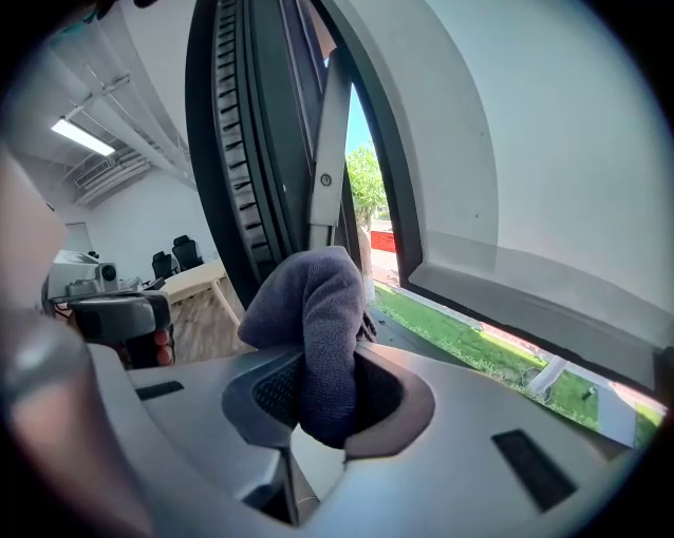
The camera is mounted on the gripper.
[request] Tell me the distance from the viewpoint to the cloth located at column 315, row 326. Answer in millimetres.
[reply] That's 86 mm.
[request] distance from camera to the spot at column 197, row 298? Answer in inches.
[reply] Approximately 95.3 in.
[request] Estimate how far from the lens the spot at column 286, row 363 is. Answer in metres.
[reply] It's roughly 0.072 m from the lens.
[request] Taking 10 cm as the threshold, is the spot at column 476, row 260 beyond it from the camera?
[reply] Yes.
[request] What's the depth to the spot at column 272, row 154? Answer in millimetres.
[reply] Roughly 90 mm from the viewpoint.
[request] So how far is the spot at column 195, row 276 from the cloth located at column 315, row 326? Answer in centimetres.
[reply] Estimated: 160.6 cm.
